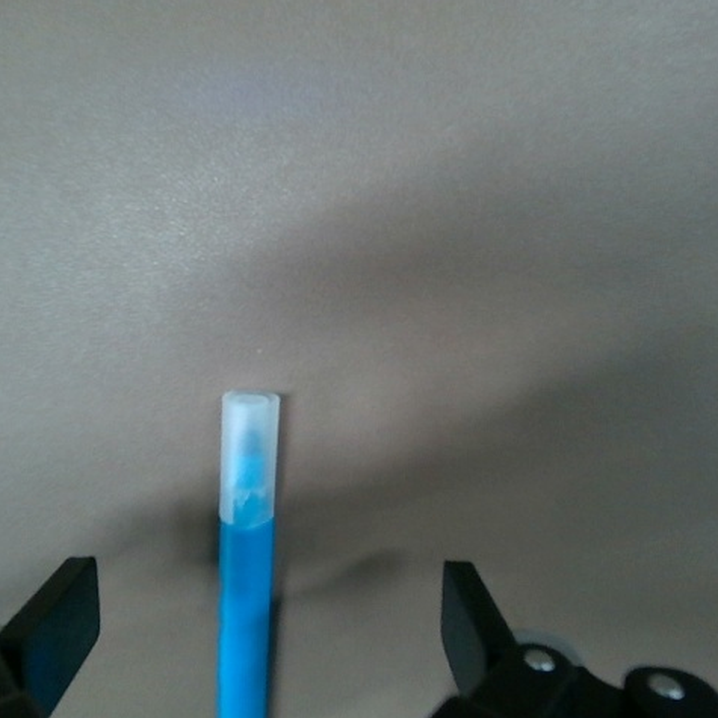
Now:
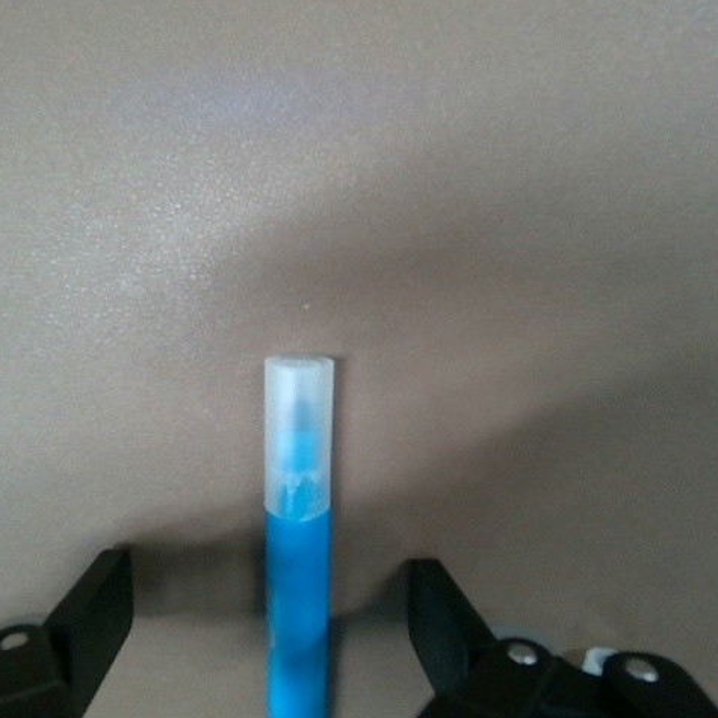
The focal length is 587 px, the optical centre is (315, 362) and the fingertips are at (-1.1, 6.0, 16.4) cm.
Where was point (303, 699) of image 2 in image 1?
[245, 663]
